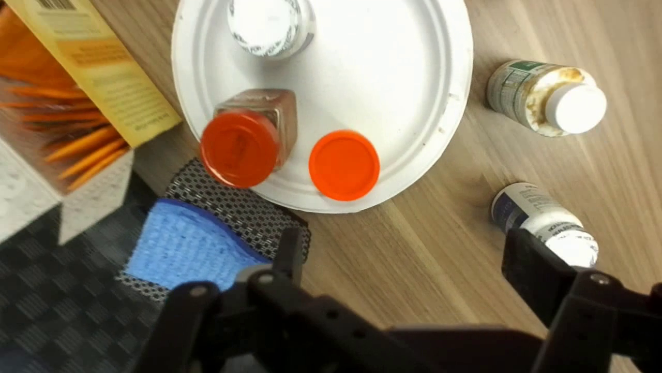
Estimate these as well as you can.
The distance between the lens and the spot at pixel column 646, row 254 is 0.35 m.
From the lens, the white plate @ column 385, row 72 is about 0.29 m away.
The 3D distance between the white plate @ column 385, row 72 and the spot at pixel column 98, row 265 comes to 0.41 m.
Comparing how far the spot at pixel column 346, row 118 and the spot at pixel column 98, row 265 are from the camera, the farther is the spot at pixel column 98, row 265.
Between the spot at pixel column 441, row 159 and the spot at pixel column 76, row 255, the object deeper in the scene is the spot at pixel column 76, row 255.
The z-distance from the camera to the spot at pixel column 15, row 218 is 0.26 m.
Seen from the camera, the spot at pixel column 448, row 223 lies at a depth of 0.34 m.
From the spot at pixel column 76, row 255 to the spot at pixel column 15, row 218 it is 0.21 m.
